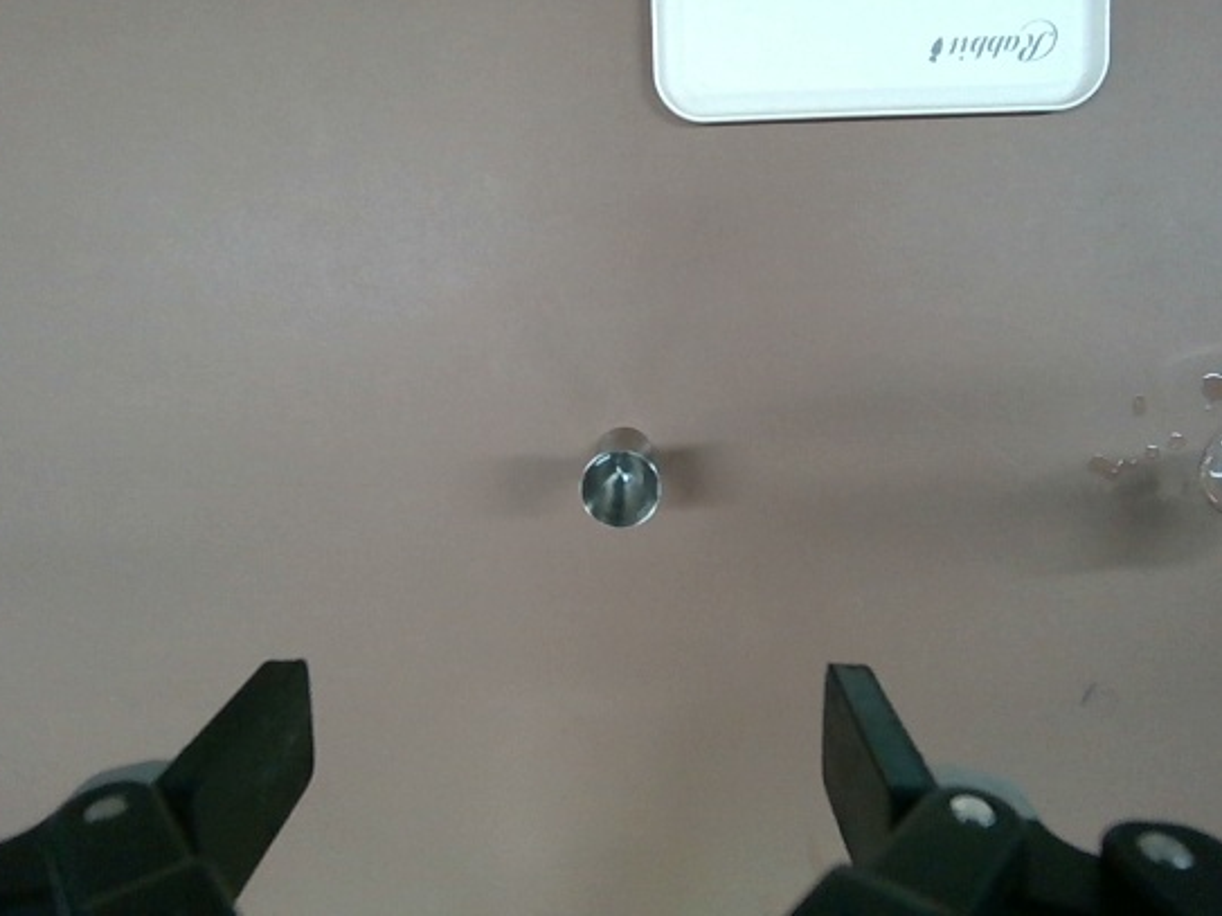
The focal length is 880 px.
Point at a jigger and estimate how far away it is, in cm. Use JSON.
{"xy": [622, 487], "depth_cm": 51.9}
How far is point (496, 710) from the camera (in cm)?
64.9
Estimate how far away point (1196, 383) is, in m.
0.613
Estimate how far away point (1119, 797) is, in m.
0.643
